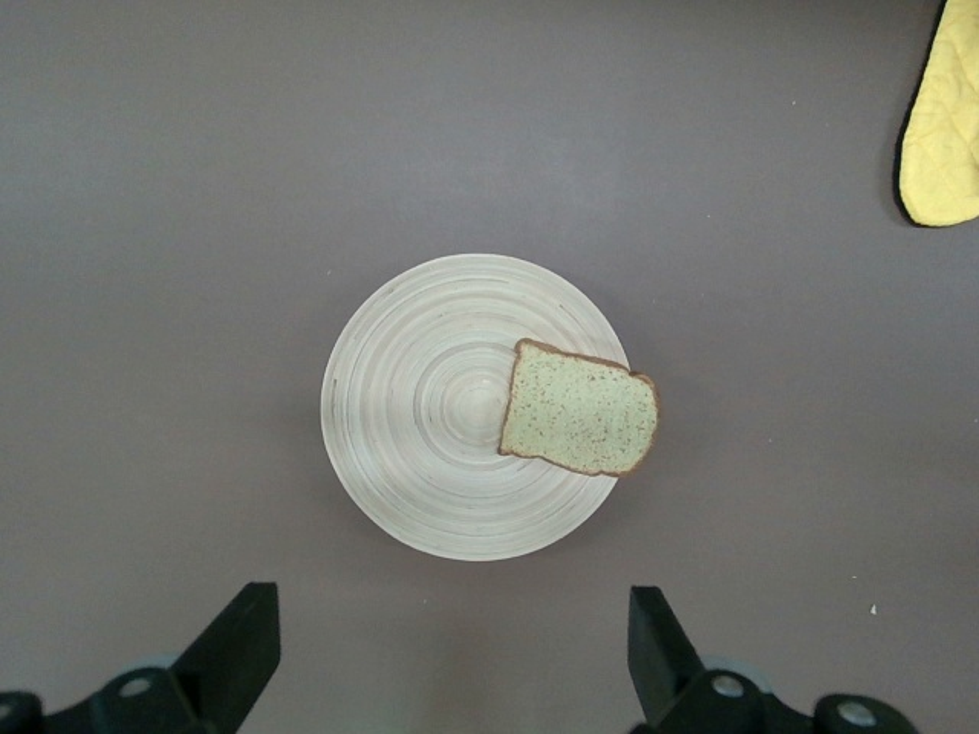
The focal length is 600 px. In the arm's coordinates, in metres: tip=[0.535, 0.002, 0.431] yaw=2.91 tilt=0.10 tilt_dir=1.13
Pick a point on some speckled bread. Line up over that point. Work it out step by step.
Speckled bread: at (582, 430)
Spot straight below the gripper: (492, 358)
Error right in the image ~ 0.084 m
Error up in the image ~ -0.063 m
Image right, in the arm's axes = (cos(yaw), sin(yaw)) = (cos(2.91), sin(2.91)) = (-0.973, 0.230)
Image up, in the arm's axes = (-sin(yaw), cos(yaw)) = (-0.230, -0.973)
Move = error right * image right + error up * image up = 0.084 * (-0.973, 0.230) + (-0.063) * (-0.230, -0.973) = (-0.067, 0.081) m
New position = tip + move = (0.535, 0.002) + (-0.067, 0.081) = (0.468, 0.083) m
Length of the move = sqrt((-0.067)**2 + 0.081**2) = 0.105 m
Lined up to begin with (within 0.02 m)? 0.105 >= 0.02, so no
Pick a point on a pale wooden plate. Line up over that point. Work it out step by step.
Pale wooden plate: at (430, 415)
Spot straight below the gripper: (492, 358)
Error right in the image ~ -0.062 m
Error up in the image ~ -0.056 m
Image right, in the arm's axes = (cos(yaw), sin(yaw)) = (cos(2.91), sin(2.91)) = (-0.973, 0.230)
Image up, in the arm's axes = (-sin(yaw), cos(yaw)) = (-0.230, -0.973)
Move = error right * image right + error up * image up = -0.062 * (-0.973, 0.230) + (-0.056) * (-0.230, -0.973) = (0.073, 0.040) m
New position = tip + move = (0.535, 0.002) + (0.073, 0.040) = (0.608, 0.042) m
Length of the move = sqrt(0.073**2 + 0.040**2) = 0.083 m
Lined up to begin with (within 0.02 m)? 0.083 >= 0.02, so no
